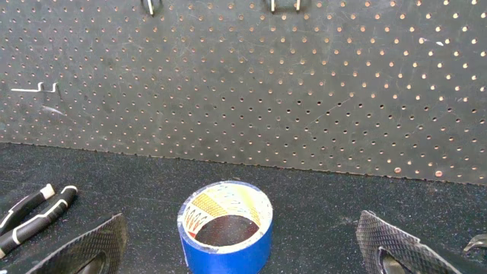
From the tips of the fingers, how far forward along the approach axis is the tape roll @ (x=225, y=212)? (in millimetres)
138 mm

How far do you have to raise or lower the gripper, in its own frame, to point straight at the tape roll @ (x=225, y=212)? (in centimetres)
down 13.6 cm

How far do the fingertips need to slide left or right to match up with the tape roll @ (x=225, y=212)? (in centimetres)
left 2.2 cm

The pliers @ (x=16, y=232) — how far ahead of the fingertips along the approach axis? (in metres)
0.115 m

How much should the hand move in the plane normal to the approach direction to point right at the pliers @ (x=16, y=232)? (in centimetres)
left 25.3 cm, down 14.8 cm

